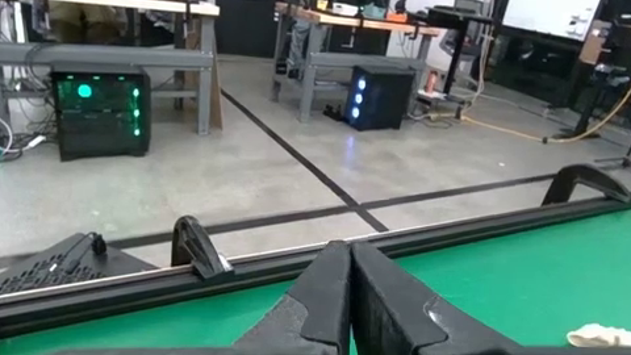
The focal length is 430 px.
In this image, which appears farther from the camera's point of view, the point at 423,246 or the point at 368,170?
the point at 368,170

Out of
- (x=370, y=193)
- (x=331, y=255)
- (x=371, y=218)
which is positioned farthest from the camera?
(x=370, y=193)

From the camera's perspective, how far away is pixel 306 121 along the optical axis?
320.9cm

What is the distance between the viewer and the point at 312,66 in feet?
10.189

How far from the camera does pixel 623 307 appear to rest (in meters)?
0.399

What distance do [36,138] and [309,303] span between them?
2608 mm

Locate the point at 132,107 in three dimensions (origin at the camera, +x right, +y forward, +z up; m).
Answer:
(-0.942, 2.173, 0.361)

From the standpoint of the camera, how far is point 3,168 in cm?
194.2

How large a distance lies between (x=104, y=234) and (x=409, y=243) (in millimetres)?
1470

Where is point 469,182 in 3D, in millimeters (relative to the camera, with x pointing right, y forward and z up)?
(934, 2588, -29)

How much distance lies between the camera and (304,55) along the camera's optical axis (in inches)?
135.19

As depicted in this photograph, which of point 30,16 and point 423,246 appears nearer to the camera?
point 423,246

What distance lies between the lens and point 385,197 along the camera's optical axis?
2.223 meters

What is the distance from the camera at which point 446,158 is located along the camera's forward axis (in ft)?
9.494

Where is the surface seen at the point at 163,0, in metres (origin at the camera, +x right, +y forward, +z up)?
(-0.718, 2.009, 0.835)

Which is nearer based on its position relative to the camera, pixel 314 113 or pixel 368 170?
pixel 368 170

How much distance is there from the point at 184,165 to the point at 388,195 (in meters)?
1.090

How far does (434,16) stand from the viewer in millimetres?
3442

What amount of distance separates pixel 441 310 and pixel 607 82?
448.1cm

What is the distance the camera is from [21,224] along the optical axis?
5.181 feet

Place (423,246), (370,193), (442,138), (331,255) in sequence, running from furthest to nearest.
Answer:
(442,138) → (370,193) → (423,246) → (331,255)

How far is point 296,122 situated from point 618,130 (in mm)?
3085

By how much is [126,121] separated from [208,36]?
2.190ft
